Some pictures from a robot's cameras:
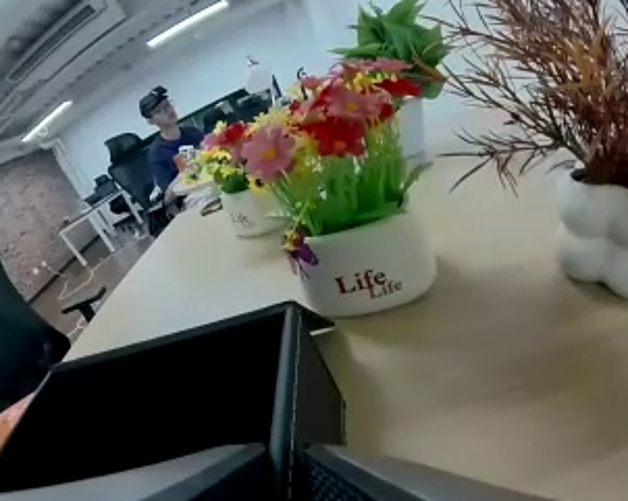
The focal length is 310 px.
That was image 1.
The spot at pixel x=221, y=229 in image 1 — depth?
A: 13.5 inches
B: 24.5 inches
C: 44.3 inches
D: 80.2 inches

B

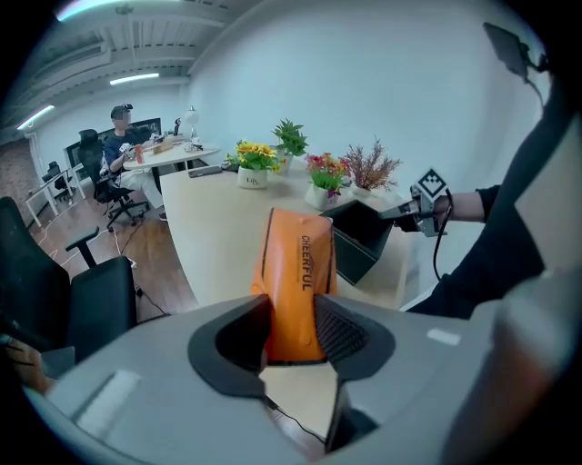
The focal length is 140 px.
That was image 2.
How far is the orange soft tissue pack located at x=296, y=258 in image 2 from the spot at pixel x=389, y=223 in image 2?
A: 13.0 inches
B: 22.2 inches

A

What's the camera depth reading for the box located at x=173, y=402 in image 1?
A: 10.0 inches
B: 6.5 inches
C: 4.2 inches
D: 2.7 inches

B

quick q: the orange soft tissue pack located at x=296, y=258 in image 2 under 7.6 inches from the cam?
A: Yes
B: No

A

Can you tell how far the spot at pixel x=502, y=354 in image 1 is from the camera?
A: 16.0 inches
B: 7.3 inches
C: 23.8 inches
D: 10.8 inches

B

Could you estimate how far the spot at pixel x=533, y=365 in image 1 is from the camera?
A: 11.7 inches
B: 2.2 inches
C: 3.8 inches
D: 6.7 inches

D

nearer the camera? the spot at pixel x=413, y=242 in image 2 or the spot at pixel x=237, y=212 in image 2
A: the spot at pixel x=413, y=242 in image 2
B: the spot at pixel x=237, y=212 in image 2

B

